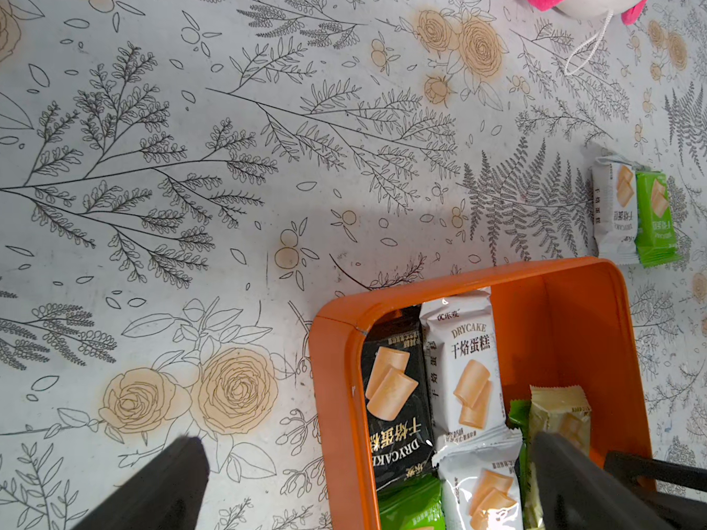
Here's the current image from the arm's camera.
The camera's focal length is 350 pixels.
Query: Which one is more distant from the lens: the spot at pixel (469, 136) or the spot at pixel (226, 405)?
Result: The spot at pixel (469, 136).
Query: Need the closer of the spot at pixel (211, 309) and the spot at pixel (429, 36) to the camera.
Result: The spot at pixel (211, 309).
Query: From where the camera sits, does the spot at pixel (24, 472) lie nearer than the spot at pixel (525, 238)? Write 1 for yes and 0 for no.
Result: 1
